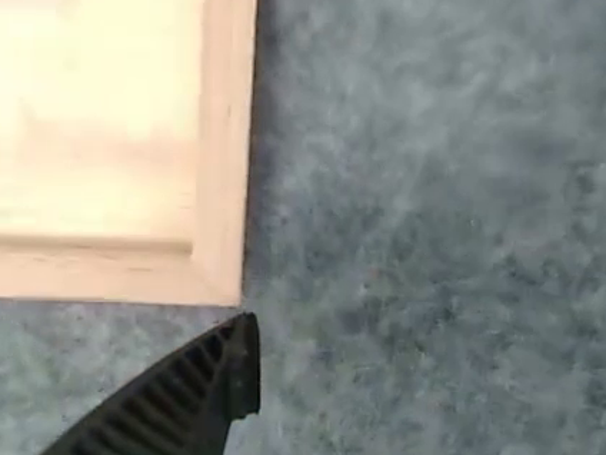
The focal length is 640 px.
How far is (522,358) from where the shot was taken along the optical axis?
0.153m

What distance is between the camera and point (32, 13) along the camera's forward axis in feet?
0.440

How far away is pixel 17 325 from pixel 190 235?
0.043 meters

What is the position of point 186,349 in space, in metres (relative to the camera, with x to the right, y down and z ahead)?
(-0.020, 0.021, 0.111)

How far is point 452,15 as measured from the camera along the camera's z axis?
0.142 meters

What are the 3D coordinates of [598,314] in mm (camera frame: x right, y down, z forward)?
(70, 21, 154)

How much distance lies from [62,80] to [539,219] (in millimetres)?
110

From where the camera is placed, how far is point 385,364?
15.0cm

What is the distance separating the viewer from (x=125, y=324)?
144 mm

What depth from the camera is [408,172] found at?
145mm

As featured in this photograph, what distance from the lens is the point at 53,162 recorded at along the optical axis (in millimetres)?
138

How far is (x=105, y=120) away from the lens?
138 millimetres

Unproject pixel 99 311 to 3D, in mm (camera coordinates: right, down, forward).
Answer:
(-45, 19, 143)

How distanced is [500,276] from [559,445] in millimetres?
45

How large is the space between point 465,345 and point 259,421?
51mm

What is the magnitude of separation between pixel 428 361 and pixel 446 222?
3.3cm

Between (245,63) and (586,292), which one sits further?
(586,292)

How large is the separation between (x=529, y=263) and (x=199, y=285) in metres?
0.076

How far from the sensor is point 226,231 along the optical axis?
135 mm
